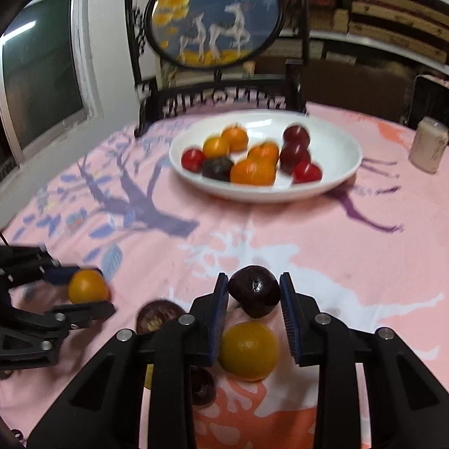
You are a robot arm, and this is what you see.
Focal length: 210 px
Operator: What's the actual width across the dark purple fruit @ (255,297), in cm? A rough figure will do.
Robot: Looks like 3 cm.
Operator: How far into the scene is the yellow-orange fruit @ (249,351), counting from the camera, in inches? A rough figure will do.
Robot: Depth: 4 in.
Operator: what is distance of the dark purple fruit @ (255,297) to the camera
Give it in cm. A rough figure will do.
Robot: That's 12 cm.
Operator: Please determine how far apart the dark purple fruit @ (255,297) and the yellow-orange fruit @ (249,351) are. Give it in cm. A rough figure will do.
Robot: They're about 3 cm apart.
